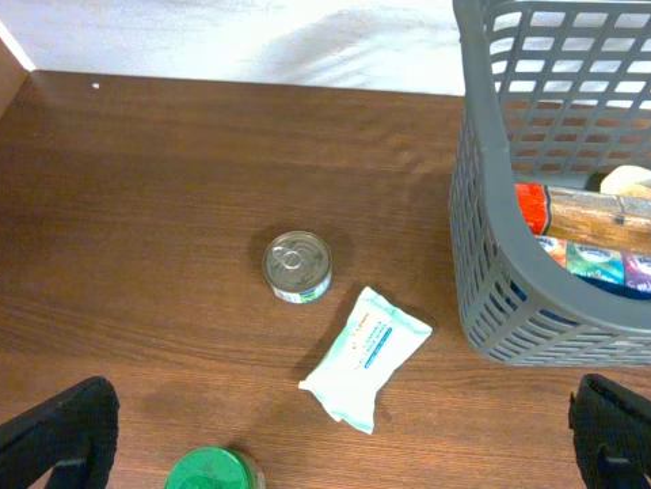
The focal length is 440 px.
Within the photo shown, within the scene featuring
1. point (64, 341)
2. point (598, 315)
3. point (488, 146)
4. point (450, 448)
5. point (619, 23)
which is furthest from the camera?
point (64, 341)

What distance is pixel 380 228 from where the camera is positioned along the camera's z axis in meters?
0.538

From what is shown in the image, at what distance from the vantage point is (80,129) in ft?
2.101

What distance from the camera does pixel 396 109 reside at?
24.82 inches

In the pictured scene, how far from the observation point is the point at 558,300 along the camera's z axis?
19.9 centimetres

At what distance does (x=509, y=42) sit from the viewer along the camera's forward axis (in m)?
0.374

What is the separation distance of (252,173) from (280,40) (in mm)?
188

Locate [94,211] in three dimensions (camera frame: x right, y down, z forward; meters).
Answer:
(-0.287, -0.042, 0.573)

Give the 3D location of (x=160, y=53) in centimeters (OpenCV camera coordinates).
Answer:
(-23.5, -27.4, 65.0)

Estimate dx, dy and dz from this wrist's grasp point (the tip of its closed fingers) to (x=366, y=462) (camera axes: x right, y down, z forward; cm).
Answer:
(3.4, 17.5, 32.3)

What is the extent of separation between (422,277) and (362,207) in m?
0.119

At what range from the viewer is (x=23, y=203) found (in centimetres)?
58.5

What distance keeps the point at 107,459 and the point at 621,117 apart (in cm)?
52.5

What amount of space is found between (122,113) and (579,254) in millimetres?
621

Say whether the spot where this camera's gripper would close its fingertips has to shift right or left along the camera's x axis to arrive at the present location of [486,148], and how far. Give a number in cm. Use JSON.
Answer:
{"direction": "right", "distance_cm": 8.4}

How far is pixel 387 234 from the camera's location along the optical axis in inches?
21.01

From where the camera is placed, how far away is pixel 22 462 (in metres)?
0.070

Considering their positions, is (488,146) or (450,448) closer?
(488,146)

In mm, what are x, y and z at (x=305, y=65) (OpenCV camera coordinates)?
(-27, -255, 634)

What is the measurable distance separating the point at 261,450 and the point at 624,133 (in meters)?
0.503

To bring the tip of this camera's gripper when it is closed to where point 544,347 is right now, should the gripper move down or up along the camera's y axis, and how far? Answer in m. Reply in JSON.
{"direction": "down", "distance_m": 0.043}

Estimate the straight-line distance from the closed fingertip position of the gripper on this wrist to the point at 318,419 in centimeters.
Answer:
37.3

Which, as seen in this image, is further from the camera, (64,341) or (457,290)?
(64,341)

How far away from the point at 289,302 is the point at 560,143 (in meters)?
0.351

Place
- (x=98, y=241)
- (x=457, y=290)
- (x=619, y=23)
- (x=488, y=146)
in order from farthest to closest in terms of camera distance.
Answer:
(x=98, y=241) > (x=457, y=290) > (x=619, y=23) > (x=488, y=146)

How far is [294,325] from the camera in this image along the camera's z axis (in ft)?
1.599
